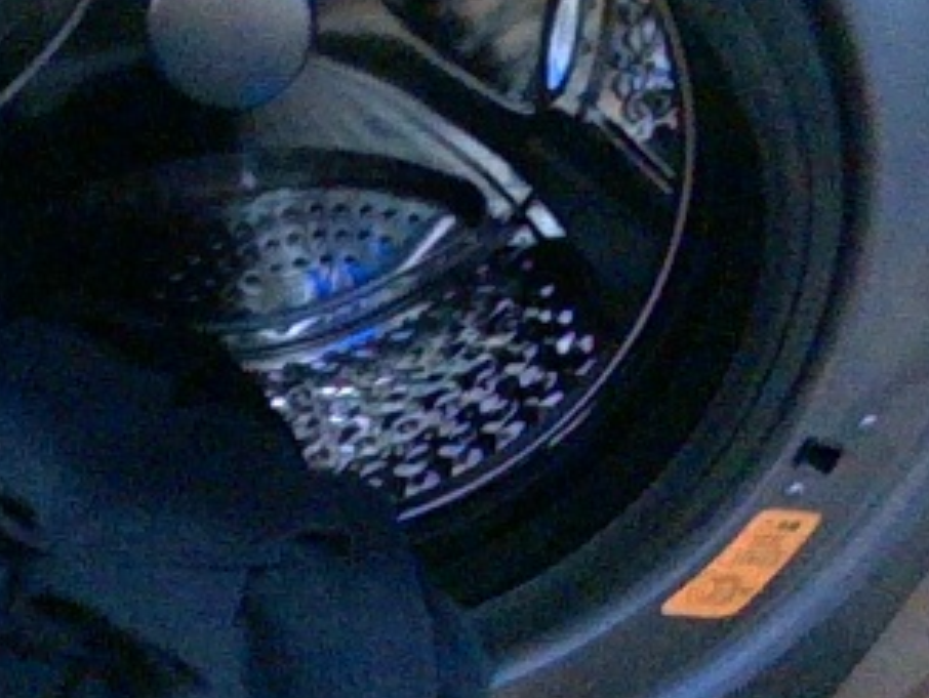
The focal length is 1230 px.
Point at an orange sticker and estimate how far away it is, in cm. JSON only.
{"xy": [770, 539], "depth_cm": 49.9}
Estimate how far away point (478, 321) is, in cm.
84.7
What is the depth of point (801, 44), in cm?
38.0
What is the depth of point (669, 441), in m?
0.490
